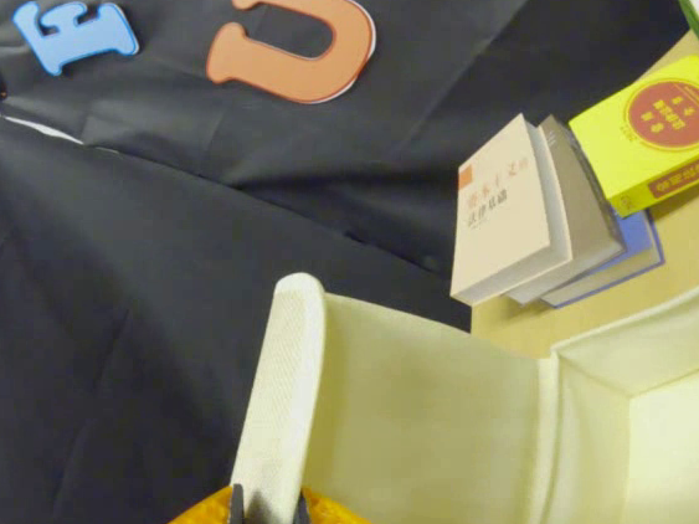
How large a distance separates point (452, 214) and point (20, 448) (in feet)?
3.697

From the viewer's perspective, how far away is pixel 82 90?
828 mm

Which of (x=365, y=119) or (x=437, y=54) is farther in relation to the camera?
(x=365, y=119)

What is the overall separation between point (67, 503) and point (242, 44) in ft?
3.771

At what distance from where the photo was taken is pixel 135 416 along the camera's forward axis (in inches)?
27.49

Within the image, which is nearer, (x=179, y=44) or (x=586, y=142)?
(x=586, y=142)

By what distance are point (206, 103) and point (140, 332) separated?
63.4 centimetres

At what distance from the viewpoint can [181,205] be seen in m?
0.943

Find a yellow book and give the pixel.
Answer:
(672, 129)

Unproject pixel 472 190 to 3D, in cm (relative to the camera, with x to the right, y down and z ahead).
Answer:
(20.0, -13.5, 61.8)

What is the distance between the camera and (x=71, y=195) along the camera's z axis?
872 millimetres

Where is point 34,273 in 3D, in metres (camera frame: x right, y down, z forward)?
(-0.751, 0.003, 0.748)

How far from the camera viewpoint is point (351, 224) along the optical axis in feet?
3.289

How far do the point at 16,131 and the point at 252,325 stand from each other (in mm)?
1076

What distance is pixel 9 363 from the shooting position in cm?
61.0

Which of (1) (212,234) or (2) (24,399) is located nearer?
(2) (24,399)

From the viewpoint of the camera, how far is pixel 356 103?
2.494 ft

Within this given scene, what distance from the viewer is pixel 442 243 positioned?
98.0cm
